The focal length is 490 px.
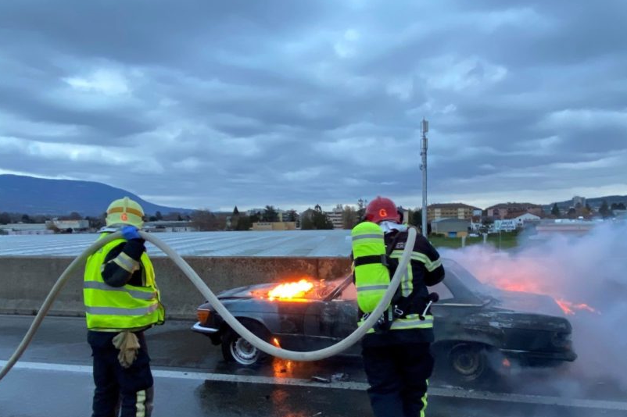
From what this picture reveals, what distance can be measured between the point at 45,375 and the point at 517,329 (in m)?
4.94

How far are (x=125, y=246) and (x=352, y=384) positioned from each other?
2.64m

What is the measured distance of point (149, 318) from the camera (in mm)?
3549

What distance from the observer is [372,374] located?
327 centimetres

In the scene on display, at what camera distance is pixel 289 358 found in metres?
3.44

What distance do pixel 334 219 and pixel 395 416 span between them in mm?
45082

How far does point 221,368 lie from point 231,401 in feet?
3.45

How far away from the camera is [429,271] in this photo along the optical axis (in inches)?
135

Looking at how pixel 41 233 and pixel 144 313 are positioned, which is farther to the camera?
pixel 41 233

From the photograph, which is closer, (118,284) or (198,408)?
(118,284)

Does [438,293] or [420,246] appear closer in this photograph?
[420,246]

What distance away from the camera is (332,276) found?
26.8 ft

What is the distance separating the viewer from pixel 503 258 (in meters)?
7.98

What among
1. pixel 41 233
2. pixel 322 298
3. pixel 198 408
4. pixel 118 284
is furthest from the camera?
pixel 41 233

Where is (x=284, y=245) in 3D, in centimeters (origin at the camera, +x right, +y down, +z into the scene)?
(-152, 214, 2763)

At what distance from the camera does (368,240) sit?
133 inches

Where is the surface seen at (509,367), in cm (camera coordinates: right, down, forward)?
(193, 157, 458)

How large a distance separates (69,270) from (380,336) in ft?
7.73

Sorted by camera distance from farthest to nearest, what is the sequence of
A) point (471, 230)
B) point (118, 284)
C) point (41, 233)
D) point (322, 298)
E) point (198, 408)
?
point (41, 233)
point (471, 230)
point (322, 298)
point (198, 408)
point (118, 284)

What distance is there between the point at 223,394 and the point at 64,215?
231 feet

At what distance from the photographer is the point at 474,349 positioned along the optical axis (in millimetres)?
4646

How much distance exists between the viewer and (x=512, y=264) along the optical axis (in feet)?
25.1

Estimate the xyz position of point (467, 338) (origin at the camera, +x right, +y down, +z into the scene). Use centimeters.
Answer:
(149, 127, 455)
